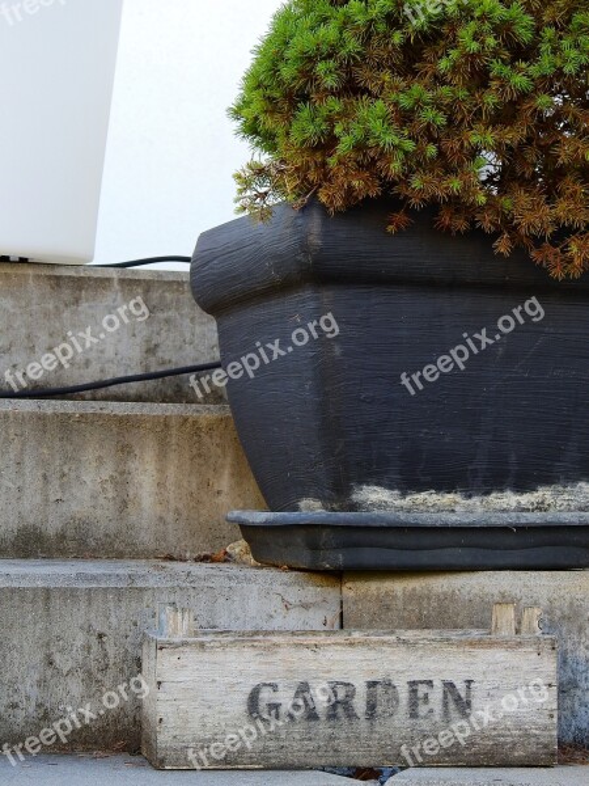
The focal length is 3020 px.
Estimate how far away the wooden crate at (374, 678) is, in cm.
226.6
